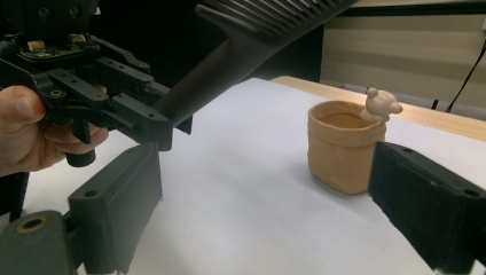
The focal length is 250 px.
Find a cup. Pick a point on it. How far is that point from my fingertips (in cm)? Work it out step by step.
Where the fingertips would meet: pixel (262, 151), depth ≈ 11.2 cm
Cup: pixel (345, 136), depth ≈ 23.5 cm
Ahead = object depth − fingertip depth = 23.5 − 11.2 = 12.3 cm
Right of the fingertips ≈ 8.8 cm
Down from the fingertips ≈ -0.6 cm
Distance = √(ahead² + right² + down²) = √(12.3² + 8.8² + (-0.6)²) = 15.1 cm
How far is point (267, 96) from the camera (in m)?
0.52
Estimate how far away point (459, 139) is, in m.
0.32
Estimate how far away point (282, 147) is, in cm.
36.0
